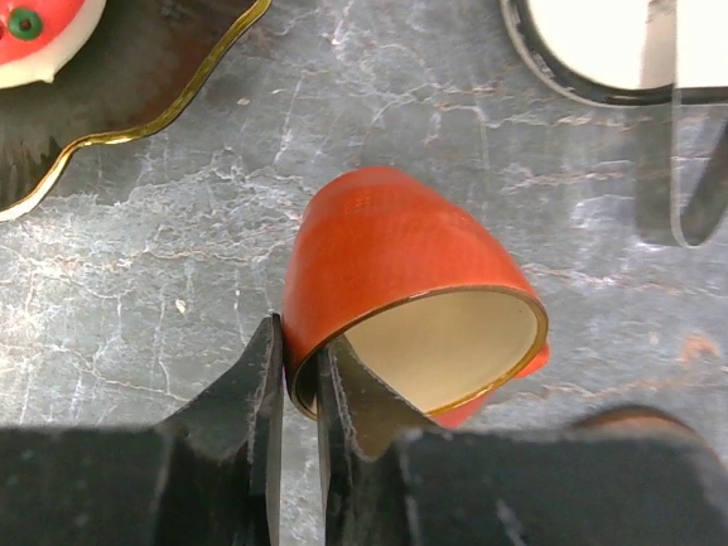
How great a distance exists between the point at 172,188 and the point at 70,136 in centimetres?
4.5

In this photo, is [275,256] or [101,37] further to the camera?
[275,256]

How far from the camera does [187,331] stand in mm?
190

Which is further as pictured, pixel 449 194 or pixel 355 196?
pixel 449 194

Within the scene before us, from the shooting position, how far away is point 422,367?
0.166 m

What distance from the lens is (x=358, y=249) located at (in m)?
0.131

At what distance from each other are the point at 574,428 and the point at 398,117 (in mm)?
145

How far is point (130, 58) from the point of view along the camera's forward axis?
0.482ft

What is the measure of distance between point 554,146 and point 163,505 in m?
0.208

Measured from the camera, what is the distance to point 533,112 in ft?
0.688

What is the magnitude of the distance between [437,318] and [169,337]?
0.094 meters

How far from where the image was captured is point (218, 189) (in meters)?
0.186

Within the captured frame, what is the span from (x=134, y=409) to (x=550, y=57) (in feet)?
0.626

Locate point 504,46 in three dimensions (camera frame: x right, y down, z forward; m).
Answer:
(0.050, -0.083, 0.203)

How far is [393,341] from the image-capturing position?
0.554 ft

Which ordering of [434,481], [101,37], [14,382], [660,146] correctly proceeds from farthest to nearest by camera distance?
[660,146] > [14,382] > [101,37] > [434,481]

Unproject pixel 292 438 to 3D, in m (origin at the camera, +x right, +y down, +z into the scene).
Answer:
(-0.027, 0.062, 0.205)

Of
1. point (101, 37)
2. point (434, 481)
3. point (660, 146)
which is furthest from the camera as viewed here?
point (660, 146)

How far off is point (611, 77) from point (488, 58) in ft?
0.137

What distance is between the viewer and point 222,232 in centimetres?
18.8

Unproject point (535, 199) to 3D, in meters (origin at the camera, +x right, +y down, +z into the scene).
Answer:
(0.065, -0.028, 0.215)

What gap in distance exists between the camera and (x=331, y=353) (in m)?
0.113

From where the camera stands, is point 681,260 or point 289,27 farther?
point 681,260
